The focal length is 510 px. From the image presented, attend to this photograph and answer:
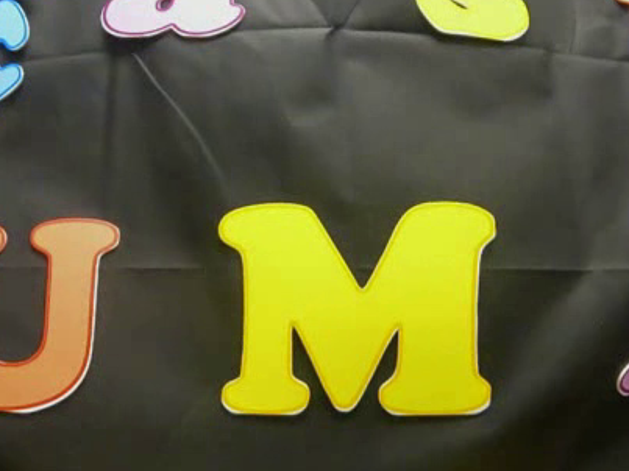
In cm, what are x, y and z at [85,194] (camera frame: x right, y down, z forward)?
(-28.7, -6.9, 58.9)

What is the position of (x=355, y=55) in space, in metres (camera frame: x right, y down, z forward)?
(0.066, -0.280, 0.646)

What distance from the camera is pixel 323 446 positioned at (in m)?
0.55

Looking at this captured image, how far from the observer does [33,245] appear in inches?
21.92

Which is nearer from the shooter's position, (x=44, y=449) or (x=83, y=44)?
(x=44, y=449)

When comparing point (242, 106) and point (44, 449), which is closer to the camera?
point (44, 449)

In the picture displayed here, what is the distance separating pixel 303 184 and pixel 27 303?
15.10 inches

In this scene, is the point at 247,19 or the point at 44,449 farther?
the point at 247,19

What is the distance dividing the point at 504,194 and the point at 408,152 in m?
0.14

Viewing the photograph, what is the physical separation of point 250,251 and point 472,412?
36.1cm

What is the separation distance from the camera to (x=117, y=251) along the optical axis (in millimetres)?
580

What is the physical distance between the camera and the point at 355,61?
0.65 m

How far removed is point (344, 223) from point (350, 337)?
15.5 cm

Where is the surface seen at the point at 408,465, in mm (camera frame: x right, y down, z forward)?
(130, 315, 557)

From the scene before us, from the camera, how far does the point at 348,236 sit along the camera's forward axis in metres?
0.61

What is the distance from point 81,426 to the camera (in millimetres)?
509

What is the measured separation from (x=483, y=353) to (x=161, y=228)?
0.44 m

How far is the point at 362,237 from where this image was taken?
608 mm

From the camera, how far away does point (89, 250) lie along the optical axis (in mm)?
572

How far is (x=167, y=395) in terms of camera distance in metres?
0.54

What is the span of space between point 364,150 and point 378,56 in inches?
6.33
